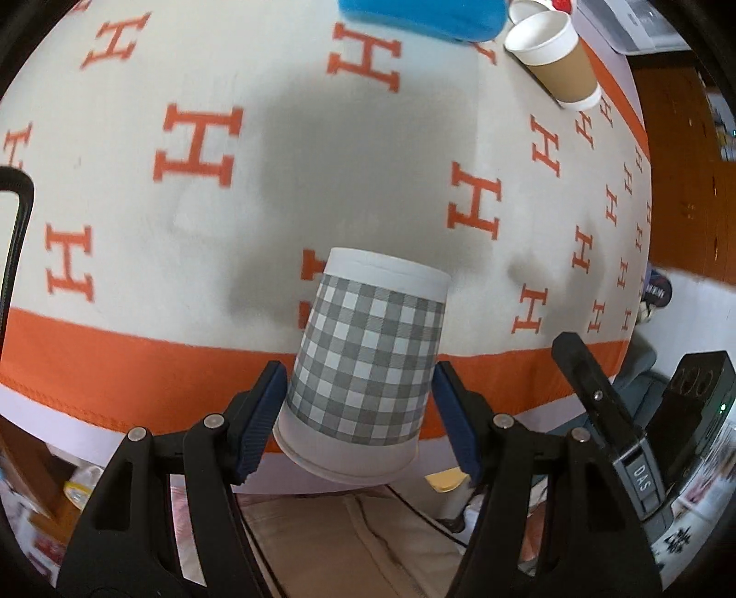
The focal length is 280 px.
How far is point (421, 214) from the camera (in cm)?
16.8
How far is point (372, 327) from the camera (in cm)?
9.8
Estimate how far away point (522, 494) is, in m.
0.046
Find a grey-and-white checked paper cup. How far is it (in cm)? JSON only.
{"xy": [351, 416], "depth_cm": 9.5}
